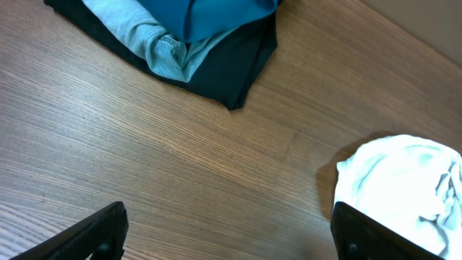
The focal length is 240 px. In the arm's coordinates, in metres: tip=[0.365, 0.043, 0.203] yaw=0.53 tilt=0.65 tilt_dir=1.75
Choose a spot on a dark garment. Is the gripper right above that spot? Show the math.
Dark garment: pixel (195, 19)
Where the gripper would land: (187, 181)
Offset right in the picture: about -0.004 m
Offset up in the picture: about 0.182 m
Picture right, in the arm's axes = (cos(yaw), sin(yaw)) = (cos(0.53), sin(0.53)) = (0.863, 0.506)
Picture up, in the arm's axes = (-sin(yaw), cos(yaw)) = (-0.506, 0.863)
Move = offset right * picture right + offset up * picture up = -0.004 * (0.863, 0.506) + 0.182 * (-0.506, 0.863) = (-0.096, 0.155) m
Goal = tip + move = (0.365, 0.043) + (-0.096, 0.155) = (0.269, 0.198) m
Distance to move = sqrt((-0.096)^2 + 0.155^2) = 0.182 m
Lined up (within 0.02 m)? 0.182 >= 0.02, so no
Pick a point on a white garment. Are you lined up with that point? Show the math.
White garment: pixel (400, 184)
Where the gripper would land: (187, 181)
Offset right in the picture: about 0.309 m
Offset up in the picture: about -0.005 m
Picture right, in the arm's axes = (cos(yaw), sin(yaw)) = (cos(0.53), sin(0.53)) = (0.863, 0.506)
Picture up, in the arm's axes = (-sin(yaw), cos(yaw)) = (-0.506, 0.863)
Move = offset right * picture right + offset up * picture up = 0.309 * (0.863, 0.506) + (-0.005) * (-0.506, 0.863) = (0.269, 0.152) m
Goal = tip + move = (0.365, 0.043) + (0.269, 0.152) = (0.634, 0.195) m
Distance to move = sqrt(0.269^2 + 0.152^2) = 0.309 m
Lined up (within 0.02 m)? 0.309 >= 0.02, so no
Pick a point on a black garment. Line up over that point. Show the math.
Black garment: pixel (224, 78)
Where the gripper would land: (187, 181)
Offset right in the picture: about 0.038 m
Offset up in the picture: about 0.130 m
Picture right, in the arm's axes = (cos(yaw), sin(yaw)) = (cos(0.53), sin(0.53)) = (0.863, 0.506)
Picture up, in the arm's axes = (-sin(yaw), cos(yaw)) = (-0.506, 0.863)
Move = offset right * picture right + offset up * picture up = 0.038 * (0.863, 0.506) + 0.130 * (-0.506, 0.863) = (-0.033, 0.131) m
Goal = tip + move = (0.365, 0.043) + (-0.033, 0.131) = (0.332, 0.174) m
Distance to move = sqrt((-0.033)^2 + 0.131^2) = 0.135 m
Already lined up (within 0.02 m)? 0.135 >= 0.02, so no
